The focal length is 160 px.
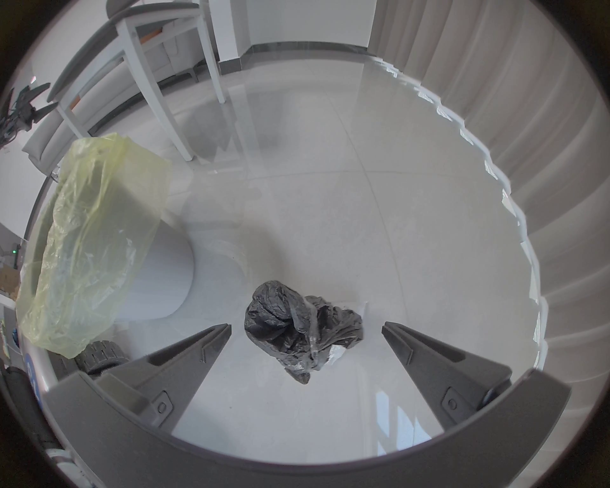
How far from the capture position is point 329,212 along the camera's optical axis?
0.330m

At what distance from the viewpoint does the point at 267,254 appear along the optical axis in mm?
298

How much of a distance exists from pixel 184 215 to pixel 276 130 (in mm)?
349

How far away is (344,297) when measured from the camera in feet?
0.899

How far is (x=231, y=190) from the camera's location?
348 millimetres

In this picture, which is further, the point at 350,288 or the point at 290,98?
the point at 290,98

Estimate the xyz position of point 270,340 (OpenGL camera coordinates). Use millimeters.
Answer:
(-25, -69, -107)

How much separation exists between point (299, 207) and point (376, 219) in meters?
0.163

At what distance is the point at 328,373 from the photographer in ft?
0.752

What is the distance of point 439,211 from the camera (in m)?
0.342

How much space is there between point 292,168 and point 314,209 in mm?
127

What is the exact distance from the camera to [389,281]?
0.284 meters

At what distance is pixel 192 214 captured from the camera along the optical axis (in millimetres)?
326

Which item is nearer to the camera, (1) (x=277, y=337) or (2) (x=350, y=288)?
(1) (x=277, y=337)

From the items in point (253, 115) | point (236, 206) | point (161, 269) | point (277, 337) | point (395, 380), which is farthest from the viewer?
point (253, 115)

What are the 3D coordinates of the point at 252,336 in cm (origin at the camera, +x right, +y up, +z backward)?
(-3.6, -6.4, -10.3)

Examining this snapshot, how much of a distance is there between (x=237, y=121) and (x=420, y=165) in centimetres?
59.6

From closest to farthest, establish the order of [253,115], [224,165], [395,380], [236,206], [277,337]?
1. [277,337]
2. [395,380]
3. [236,206]
4. [224,165]
5. [253,115]

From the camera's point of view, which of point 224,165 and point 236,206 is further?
point 224,165

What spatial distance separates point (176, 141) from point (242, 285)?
0.413 metres

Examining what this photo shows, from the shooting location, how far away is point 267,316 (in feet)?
0.365

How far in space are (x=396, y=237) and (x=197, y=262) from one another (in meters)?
0.406

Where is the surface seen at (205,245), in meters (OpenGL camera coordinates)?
(-0.202, -0.001, -0.302)
